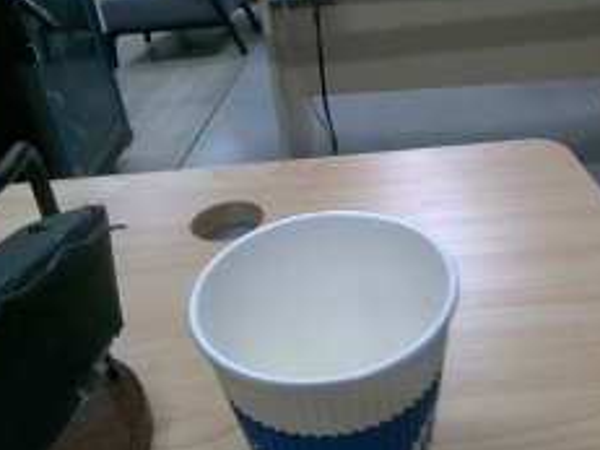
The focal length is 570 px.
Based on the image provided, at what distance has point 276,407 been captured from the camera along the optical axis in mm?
148

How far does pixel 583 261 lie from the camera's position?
299mm

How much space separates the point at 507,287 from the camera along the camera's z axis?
0.291 metres

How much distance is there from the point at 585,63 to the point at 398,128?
79.1cm

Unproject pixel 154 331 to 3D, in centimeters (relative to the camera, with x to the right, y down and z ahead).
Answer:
(-7.4, 5.5, 30.3)

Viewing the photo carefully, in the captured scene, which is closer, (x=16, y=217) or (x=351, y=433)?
(x=351, y=433)

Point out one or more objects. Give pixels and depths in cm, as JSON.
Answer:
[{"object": "cup", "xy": [325, 349], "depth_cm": 21.9}]

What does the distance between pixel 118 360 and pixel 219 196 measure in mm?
161

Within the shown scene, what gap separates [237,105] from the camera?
2.499 m

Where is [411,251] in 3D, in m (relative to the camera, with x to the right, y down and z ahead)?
(0.037, 0.008, 0.185)

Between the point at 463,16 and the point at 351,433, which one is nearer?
the point at 351,433

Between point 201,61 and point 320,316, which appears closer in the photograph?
point 320,316

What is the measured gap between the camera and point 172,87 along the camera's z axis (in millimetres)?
2839

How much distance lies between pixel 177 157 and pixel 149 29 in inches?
52.82

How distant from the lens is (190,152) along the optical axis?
2.133m

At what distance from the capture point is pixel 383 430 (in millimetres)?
154

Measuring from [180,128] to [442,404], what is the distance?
7.284 ft

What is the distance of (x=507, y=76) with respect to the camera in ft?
4.742
